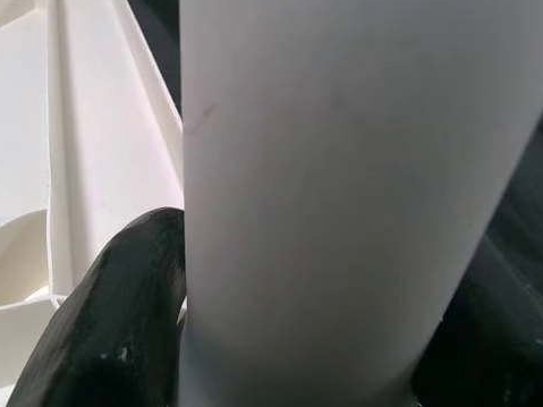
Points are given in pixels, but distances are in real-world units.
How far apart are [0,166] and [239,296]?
0.524 ft

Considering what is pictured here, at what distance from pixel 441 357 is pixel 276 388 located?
22mm

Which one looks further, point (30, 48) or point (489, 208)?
point (30, 48)

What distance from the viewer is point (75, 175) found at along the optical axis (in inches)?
6.87

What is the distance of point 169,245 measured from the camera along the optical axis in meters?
0.07

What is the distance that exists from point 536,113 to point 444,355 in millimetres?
33

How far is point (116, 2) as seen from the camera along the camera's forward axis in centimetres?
31.7

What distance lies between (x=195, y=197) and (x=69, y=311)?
0.075ft

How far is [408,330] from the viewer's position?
0.06 meters

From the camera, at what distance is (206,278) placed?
0.201 feet

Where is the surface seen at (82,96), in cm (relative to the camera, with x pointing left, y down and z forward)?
(9.7, -5.4, 22.4)

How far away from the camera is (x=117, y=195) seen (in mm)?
166

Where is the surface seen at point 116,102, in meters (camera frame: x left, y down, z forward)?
(0.078, -0.050, 0.221)

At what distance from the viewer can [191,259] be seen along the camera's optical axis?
0.07m

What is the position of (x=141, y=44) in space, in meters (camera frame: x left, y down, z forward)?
(0.074, -0.090, 0.250)

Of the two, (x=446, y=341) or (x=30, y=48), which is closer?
(x=446, y=341)

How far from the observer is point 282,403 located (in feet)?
0.21

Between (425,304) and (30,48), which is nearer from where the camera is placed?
(425,304)

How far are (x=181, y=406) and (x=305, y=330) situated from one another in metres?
0.03

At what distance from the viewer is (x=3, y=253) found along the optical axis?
131mm

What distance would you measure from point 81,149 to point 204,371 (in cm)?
14.9
